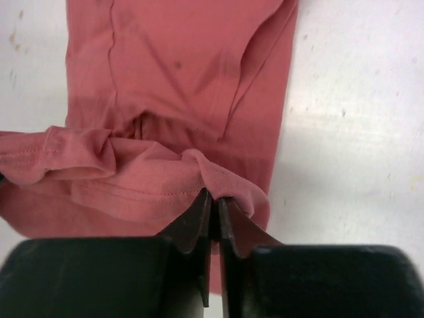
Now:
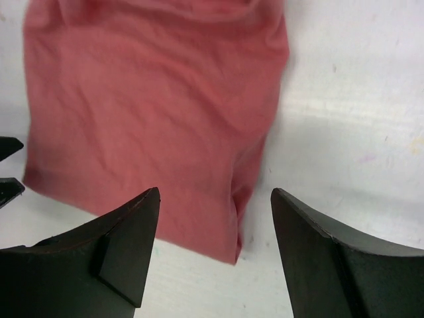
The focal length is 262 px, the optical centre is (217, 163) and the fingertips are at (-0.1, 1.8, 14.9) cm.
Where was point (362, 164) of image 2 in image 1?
[368, 197]
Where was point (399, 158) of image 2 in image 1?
[400, 192]
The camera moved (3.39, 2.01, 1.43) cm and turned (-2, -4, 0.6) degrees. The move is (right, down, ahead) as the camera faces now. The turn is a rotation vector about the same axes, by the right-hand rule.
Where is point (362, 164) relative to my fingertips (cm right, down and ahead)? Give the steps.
In image 1: (368, 197)
Lens distortion: small
Corrected for the turn = (368, 197) rotated by (2, 4, -0.6) degrees = (393, 187)
Parallax in x = 393 - 362 = 31 px
Pixels from centre = 393 - 217 = 176 px
Depth = (focal length * move right - pixels from centre * move ahead) / parallax = (262 * 3.39 - 176 * 1.43) / 31 = (888.18 - 251.68) / 31 = 636.5 / 31 = 20.5 cm
Right of the camera ~ 11.5 cm
Down from the camera ~ 0.1 cm
From the fingertips = (right, down, depth) - fingertips = (11.5, 0.1, 20.5) - (-0.1, 1.8, 14.9) = (11.6, -1.7, 5.6) cm
Between the fingers? no
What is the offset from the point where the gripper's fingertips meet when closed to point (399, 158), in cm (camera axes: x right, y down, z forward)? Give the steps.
In image 1: (400, 192)
Lens distortion: small
Corrected for the turn = (400, 192) rotated by (2, 4, -0.6) degrees = (428, 182)
Parallax in x = 428 - 399 = 29 px
Pixels from centre = 428 - 217 = 211 px
Depth = (focal length * move right - pixels from centre * move ahead) / parallax = (262 * 3.39 - 211 * 1.43) / 29 = (888.18 - 301.73) / 29 = 586.45 / 29 = 20.2 cm
Right of the camera ~ 14.3 cm
Down from the camera ~ -0.4 cm
From the fingertips = (right, down, depth) - fingertips = (14.3, -0.4, 20.2) - (-0.1, 1.8, 14.9) = (14.4, -2.2, 5.3) cm
Between the fingers? no
